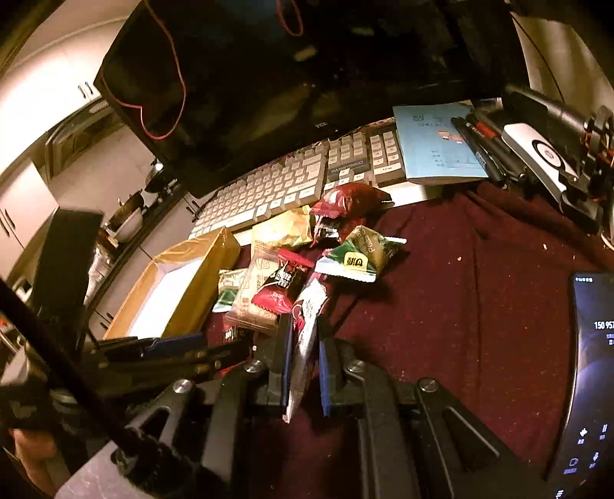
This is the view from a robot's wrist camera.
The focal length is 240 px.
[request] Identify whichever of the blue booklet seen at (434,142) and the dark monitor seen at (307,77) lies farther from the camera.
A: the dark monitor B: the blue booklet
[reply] A
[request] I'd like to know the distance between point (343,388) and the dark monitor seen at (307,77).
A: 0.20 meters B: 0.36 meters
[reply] B
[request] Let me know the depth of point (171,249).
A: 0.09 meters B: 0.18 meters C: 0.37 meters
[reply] C
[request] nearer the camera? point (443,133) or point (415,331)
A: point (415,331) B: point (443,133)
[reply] A
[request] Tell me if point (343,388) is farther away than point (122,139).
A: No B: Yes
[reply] A
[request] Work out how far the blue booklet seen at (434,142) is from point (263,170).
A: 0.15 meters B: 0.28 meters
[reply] B
